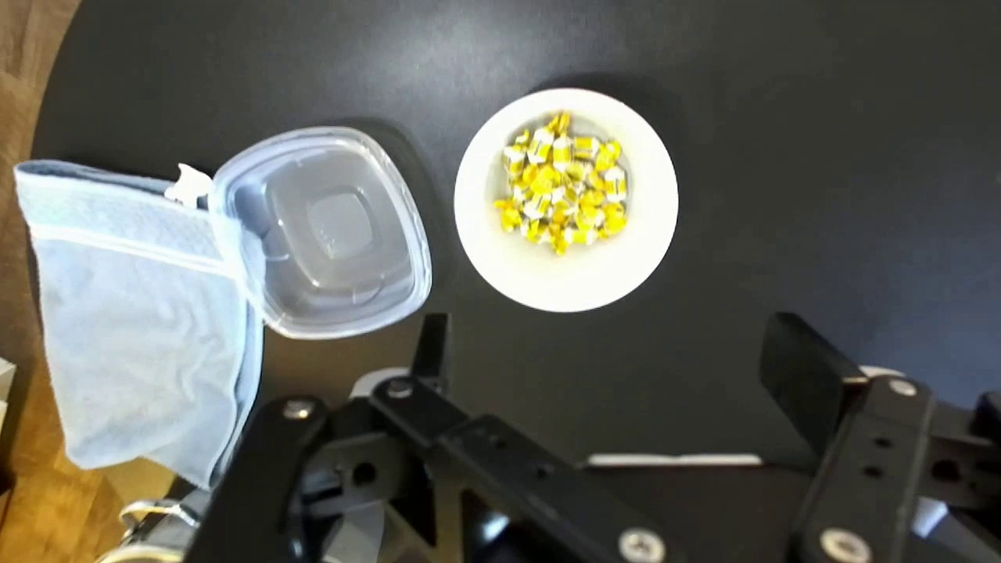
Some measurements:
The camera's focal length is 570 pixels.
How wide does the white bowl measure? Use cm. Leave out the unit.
16.0

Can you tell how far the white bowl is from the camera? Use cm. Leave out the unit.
45.7

